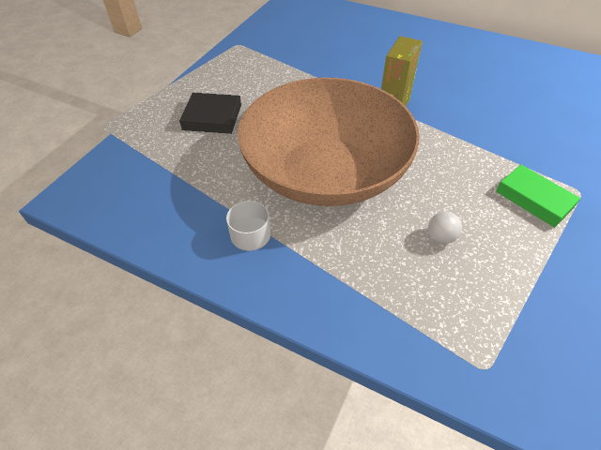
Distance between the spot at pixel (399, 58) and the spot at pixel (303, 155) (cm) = 19
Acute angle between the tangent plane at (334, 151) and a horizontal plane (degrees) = 0
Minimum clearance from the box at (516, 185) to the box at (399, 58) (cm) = 19
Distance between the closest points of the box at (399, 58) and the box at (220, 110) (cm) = 22
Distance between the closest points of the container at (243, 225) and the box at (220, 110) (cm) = 18
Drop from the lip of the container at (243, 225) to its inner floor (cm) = 3
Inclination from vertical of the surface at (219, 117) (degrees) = 89
